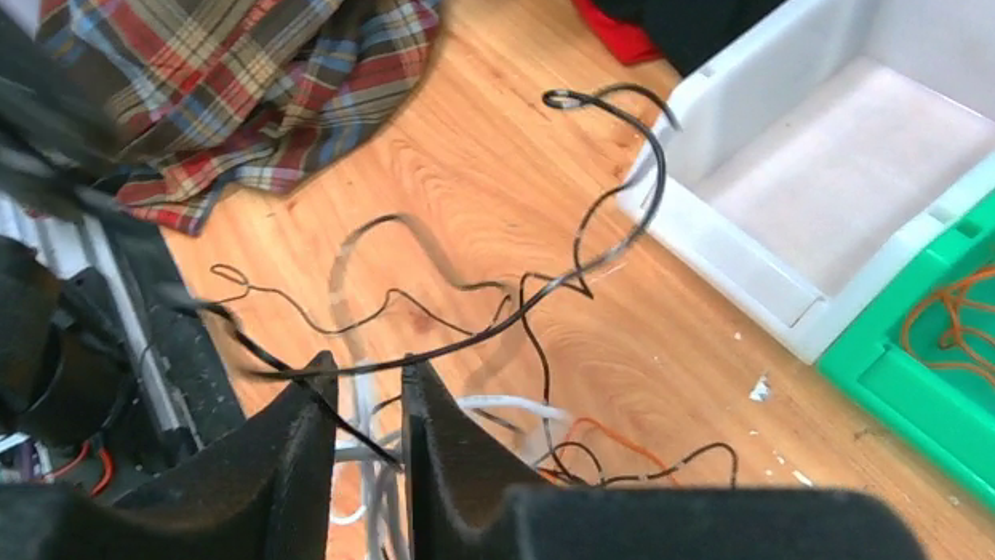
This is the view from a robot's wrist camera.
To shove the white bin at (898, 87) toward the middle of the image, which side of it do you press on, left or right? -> right
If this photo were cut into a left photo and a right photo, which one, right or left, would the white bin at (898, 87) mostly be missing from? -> left
